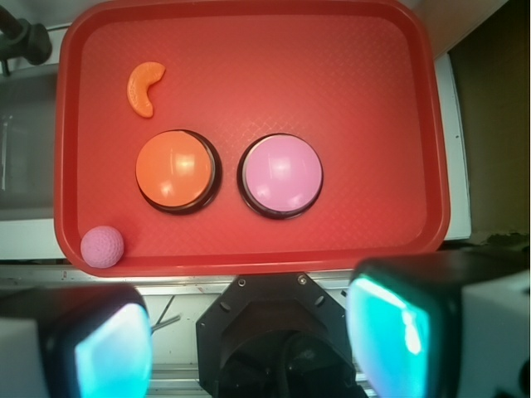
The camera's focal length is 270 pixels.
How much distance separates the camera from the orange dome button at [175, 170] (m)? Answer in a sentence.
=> In camera coordinates, the orange dome button at [175, 170] has a depth of 0.250 m.
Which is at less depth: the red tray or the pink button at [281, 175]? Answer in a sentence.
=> In the depth comparison of the red tray and the pink button at [281, 175], the closer one is the pink button.
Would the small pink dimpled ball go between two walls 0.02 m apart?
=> no
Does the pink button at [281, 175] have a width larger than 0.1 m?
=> no
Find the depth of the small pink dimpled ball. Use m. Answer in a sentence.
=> The camera sees the small pink dimpled ball at a depth of 0.249 m.
